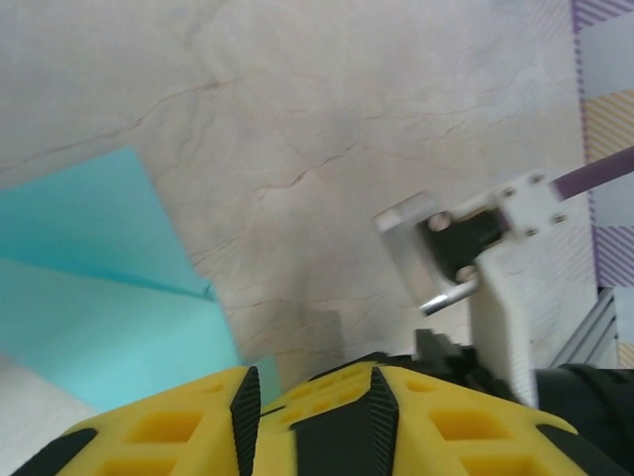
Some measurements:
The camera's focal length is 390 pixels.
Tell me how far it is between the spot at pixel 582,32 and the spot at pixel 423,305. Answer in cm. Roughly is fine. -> 54cm
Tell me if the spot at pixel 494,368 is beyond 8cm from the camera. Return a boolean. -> true
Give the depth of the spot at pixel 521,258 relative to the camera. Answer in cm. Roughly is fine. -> 35cm
